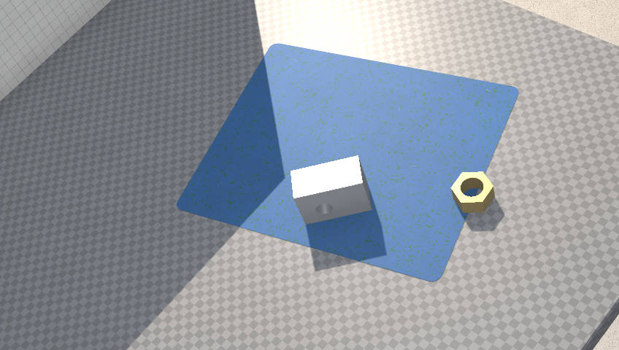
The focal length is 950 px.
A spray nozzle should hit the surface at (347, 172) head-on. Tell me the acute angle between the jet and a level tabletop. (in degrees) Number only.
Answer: 90
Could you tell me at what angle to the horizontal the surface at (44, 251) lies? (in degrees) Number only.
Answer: 0
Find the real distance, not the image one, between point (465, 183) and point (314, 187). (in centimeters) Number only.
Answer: 16
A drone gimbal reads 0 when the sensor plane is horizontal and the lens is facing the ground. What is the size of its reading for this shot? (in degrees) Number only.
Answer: 38
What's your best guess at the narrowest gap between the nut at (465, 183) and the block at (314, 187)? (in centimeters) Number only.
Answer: 9
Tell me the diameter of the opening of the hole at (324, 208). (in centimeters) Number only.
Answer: 2
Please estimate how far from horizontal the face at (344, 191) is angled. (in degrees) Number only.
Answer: 89
